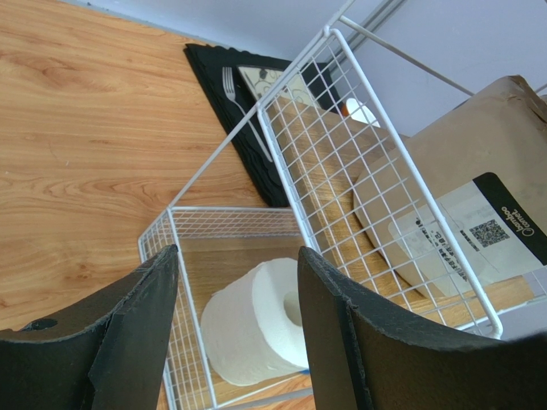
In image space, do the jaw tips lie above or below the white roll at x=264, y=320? above
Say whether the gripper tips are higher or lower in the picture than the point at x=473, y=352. higher
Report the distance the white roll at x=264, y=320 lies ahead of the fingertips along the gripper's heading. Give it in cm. 5.8
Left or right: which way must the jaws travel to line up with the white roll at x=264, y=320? right
